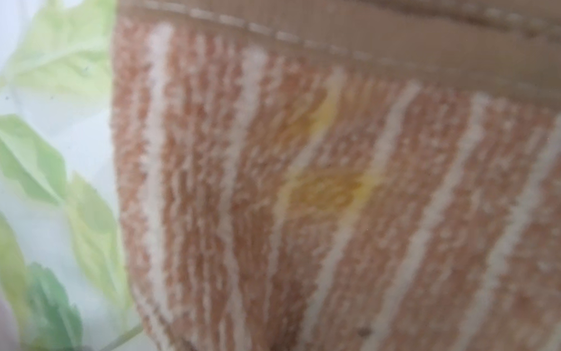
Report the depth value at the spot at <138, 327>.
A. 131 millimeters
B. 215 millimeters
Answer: A
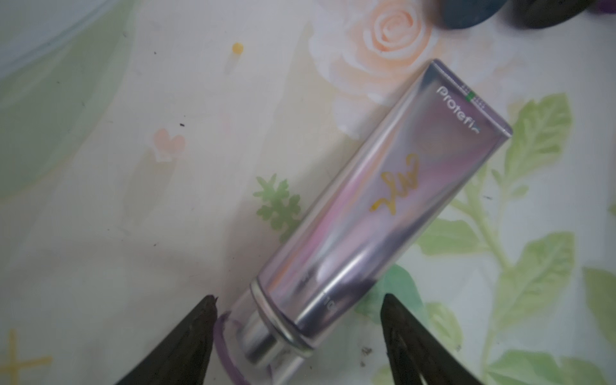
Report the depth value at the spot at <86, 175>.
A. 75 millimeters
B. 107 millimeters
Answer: B
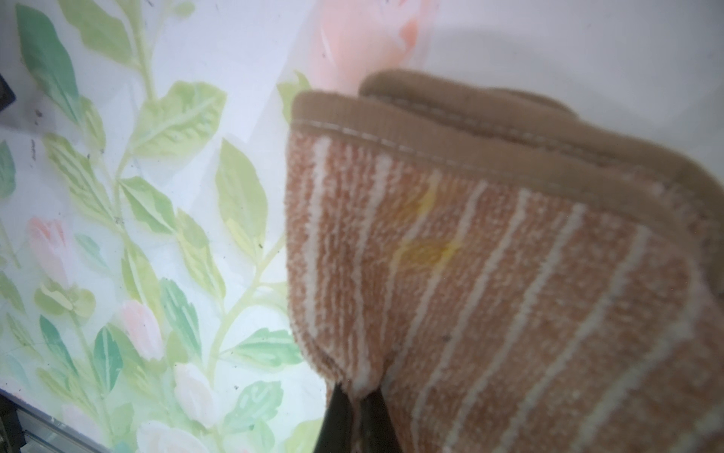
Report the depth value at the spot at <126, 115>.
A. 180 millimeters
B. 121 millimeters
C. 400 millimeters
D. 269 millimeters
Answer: B
